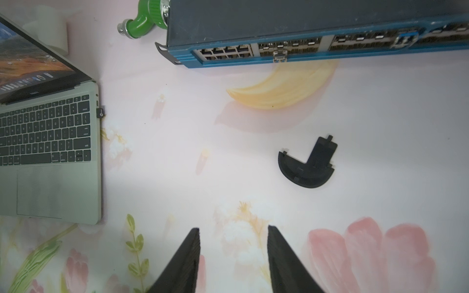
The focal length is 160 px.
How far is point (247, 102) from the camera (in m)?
0.20
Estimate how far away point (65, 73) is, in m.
0.25
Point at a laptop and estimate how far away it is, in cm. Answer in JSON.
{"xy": [49, 101], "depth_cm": 29.4}
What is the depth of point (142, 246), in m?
0.24
